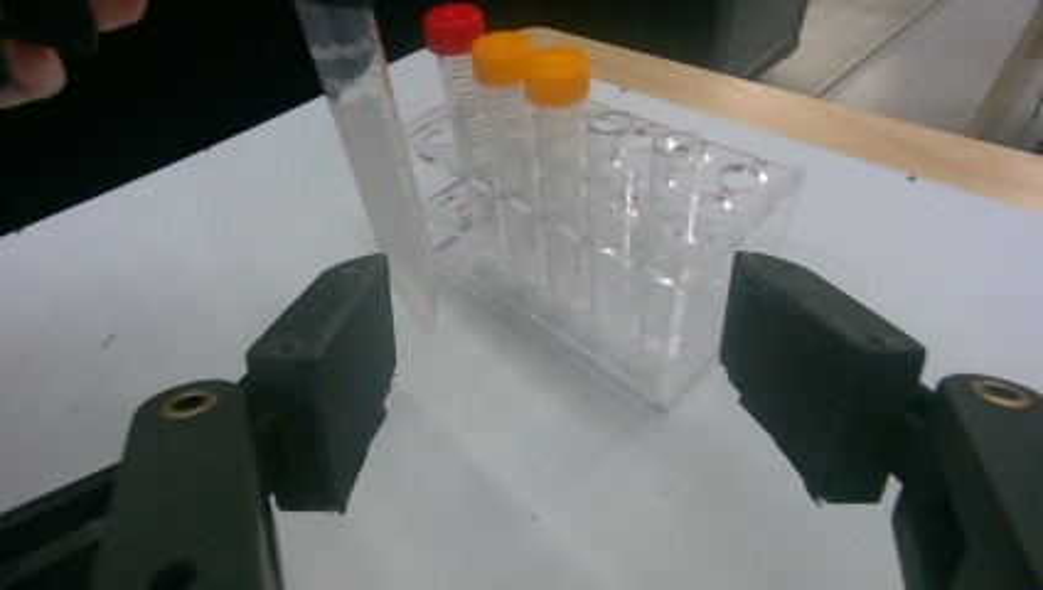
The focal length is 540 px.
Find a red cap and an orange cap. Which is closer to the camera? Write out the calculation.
Red cap: at (453, 33), depth ≈ 18.5 cm
Orange cap: at (559, 67), depth ≈ 16.4 cm
Depths: 16.4 < 18.5
Answer: orange cap
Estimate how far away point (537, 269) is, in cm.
23.6
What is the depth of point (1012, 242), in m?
0.261
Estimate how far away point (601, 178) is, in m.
0.193
